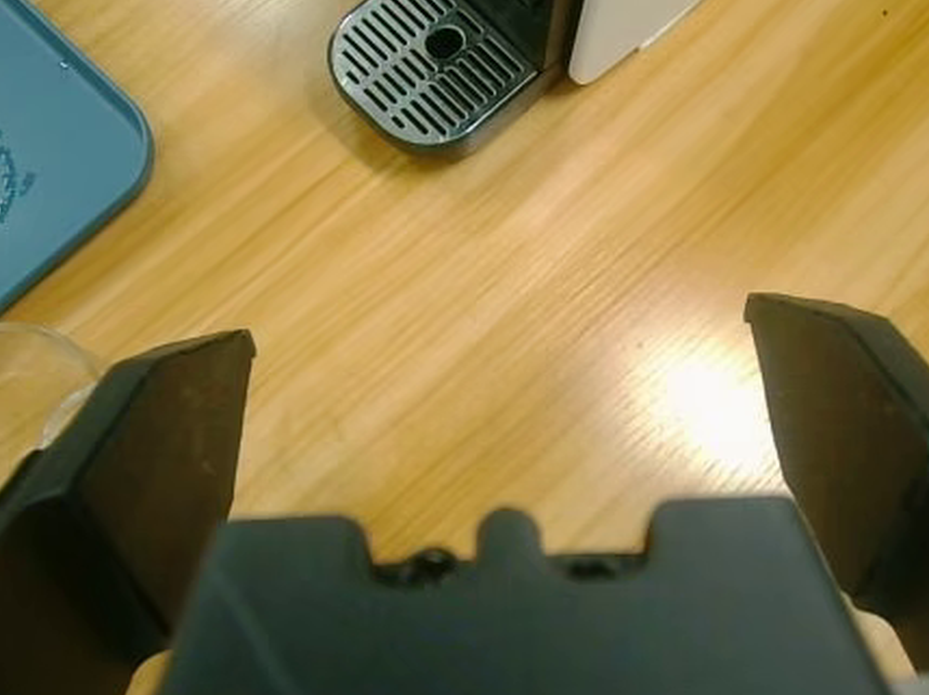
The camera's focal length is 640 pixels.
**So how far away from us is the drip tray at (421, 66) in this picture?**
Around 0.301 m.

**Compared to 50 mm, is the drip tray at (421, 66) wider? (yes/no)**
yes

